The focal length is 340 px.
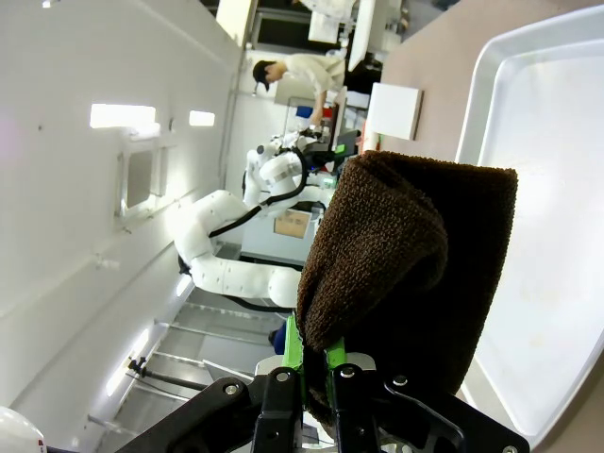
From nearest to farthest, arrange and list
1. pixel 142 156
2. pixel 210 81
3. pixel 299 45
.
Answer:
pixel 142 156
pixel 210 81
pixel 299 45

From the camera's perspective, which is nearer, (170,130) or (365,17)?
(365,17)

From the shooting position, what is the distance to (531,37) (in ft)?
0.81

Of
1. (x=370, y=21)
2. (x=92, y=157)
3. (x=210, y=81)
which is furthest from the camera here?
(x=210, y=81)

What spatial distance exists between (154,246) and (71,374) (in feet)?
5.80

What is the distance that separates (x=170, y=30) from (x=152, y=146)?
1.22m

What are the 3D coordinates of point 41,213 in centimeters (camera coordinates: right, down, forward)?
(-159.9, -11.9, 169.6)

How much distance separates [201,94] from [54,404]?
12.764ft

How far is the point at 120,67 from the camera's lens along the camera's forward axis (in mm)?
2238

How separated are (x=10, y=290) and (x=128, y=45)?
204.0 centimetres

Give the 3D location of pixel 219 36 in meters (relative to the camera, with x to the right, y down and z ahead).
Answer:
(-1.175, -2.809, 4.279)

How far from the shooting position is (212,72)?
440.5 cm

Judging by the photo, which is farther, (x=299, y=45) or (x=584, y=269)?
(x=299, y=45)

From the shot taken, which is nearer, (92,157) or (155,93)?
(92,157)

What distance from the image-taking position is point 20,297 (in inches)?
60.11

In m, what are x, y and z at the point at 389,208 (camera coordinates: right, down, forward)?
(0.027, -0.008, 0.104)

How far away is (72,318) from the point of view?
209.8 centimetres

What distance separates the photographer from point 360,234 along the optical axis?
10.9cm

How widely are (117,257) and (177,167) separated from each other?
1502 millimetres

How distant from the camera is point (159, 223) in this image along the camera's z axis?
11.851 feet

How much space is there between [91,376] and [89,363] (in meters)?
0.13

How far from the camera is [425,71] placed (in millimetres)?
630

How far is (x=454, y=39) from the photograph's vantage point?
48.4cm
